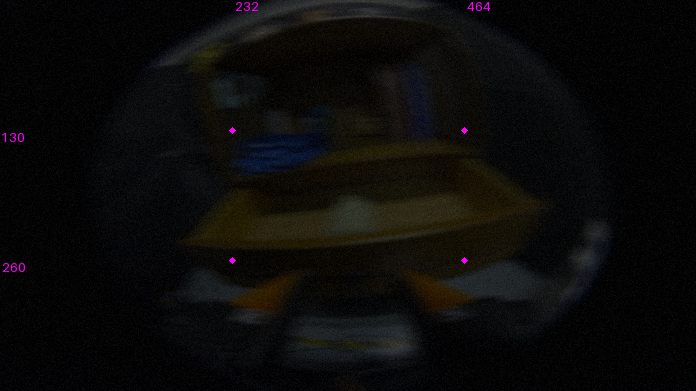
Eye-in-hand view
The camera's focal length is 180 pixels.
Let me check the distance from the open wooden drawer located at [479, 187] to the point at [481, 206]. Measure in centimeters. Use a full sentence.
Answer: The actual distance between the open wooden drawer located at [479, 187] and the point at [481, 206] is close to 4 centimetres.
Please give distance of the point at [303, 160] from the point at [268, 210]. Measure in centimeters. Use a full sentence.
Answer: The distance separating the point at [303, 160] and the point at [268, 210] is roughly 20 centimetres.
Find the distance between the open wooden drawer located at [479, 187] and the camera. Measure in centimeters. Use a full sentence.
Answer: Seen from the camera, the open wooden drawer located at [479, 187] lies at a depth of 28 centimetres.
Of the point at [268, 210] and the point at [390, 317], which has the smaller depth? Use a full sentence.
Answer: Measured from the camera, the closer of the point at [268, 210] and the point at [390, 317] is the point at [390, 317].
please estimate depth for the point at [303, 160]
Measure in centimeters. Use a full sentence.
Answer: From the viewpoint of this photo, the point at [303, 160] is 34 centimetres away.
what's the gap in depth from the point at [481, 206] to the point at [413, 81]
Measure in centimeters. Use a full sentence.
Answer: The depth of the point at [413, 81] exceeds that of the point at [481, 206] by 6 centimetres.
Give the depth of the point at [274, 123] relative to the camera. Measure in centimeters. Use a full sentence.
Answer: From the lens, the point at [274, 123] is about 50 centimetres away.
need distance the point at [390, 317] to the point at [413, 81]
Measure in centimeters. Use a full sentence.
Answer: As the crow flies, the point at [390, 317] to the point at [413, 81] is 62 centimetres.
